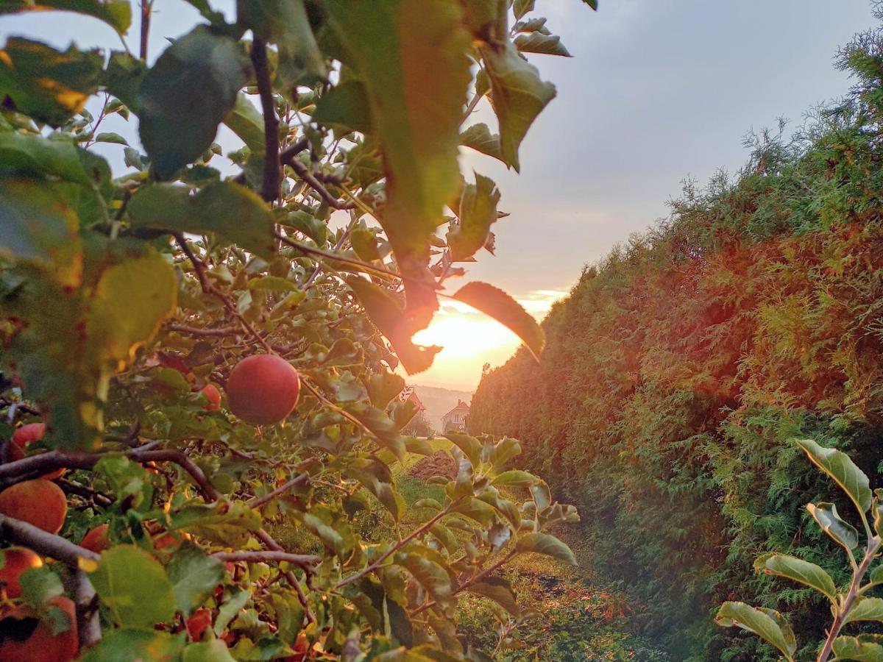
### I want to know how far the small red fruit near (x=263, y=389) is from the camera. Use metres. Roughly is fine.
About 0.70 m.

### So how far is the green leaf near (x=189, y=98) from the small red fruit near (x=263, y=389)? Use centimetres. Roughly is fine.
About 40 cm.

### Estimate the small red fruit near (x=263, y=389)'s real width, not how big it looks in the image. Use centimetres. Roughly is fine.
About 7 cm.

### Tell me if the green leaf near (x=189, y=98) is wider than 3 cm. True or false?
True.

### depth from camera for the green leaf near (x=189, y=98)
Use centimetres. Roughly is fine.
About 35 cm.

